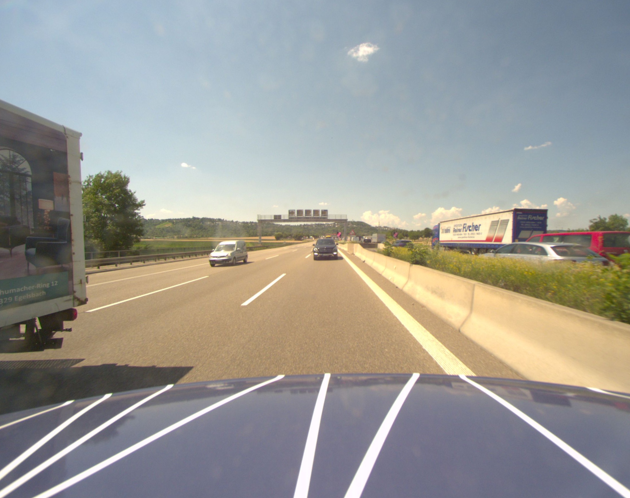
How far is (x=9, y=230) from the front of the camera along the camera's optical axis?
2.82 metres

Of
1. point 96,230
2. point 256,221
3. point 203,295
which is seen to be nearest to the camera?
point 96,230

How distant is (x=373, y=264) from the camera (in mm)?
14072

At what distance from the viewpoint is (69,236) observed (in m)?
3.42

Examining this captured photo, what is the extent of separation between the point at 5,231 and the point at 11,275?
44 centimetres

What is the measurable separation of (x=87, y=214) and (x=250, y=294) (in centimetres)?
539

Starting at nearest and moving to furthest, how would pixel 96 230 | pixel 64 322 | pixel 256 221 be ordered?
pixel 64 322, pixel 96 230, pixel 256 221

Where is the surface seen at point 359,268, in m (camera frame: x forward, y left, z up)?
(14.48, -2.49, -1.09)

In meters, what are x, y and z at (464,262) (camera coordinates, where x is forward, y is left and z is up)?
(7.32, -4.30, -0.40)

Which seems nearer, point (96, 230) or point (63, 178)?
point (63, 178)

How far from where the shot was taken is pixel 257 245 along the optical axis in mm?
51372

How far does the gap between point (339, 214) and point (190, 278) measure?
49933mm

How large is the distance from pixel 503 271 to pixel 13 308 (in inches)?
276

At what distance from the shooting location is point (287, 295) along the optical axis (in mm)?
8199

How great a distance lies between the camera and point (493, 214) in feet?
71.9

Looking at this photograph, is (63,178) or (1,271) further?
(63,178)

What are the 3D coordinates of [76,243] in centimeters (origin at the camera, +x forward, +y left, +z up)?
(350, 302, 7)

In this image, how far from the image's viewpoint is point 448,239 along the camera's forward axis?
30.5 metres

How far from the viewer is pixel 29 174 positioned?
2.98 m

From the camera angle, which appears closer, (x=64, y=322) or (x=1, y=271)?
(x=1, y=271)

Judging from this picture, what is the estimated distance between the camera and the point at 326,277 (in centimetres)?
1177

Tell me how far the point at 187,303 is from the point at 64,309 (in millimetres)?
4428

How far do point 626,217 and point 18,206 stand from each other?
207 ft
